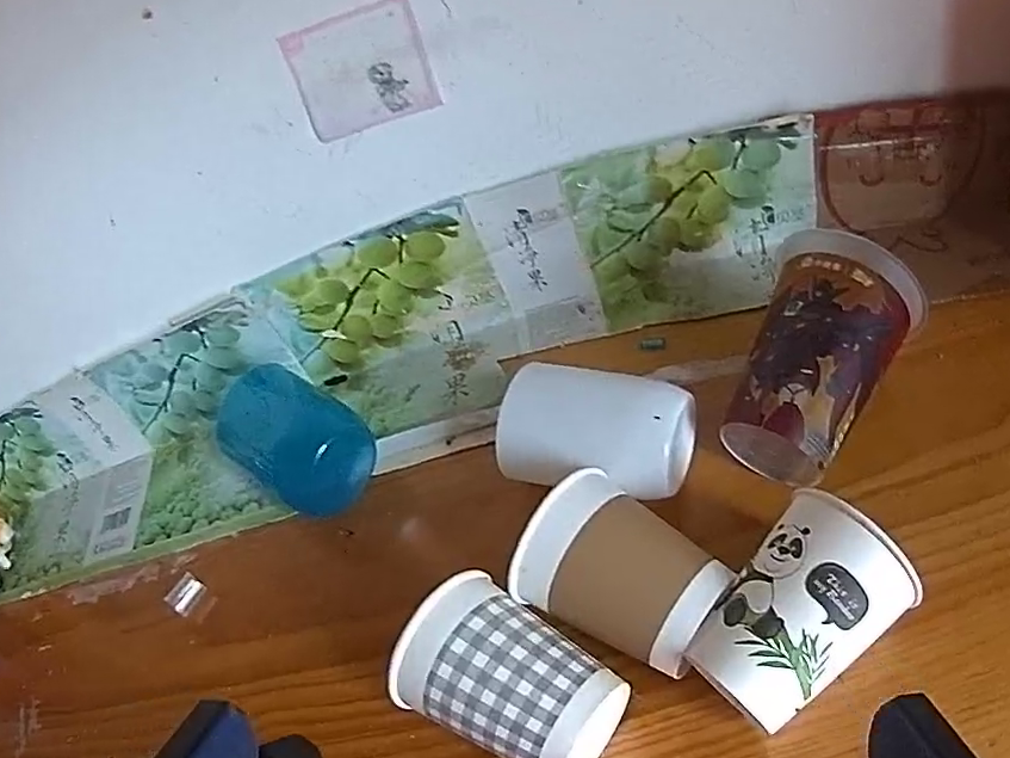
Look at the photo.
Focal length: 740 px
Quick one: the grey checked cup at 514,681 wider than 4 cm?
Yes
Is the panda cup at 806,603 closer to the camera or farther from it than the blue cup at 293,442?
closer
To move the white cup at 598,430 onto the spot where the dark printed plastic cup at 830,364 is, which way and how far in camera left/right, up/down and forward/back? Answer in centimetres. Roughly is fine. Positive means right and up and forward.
(11, 3, -3)
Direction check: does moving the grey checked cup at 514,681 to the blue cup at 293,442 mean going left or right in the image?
left
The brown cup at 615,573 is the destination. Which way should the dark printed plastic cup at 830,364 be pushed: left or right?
left
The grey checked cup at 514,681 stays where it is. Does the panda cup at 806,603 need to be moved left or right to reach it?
left
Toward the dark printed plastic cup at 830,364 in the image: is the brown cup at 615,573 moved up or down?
up
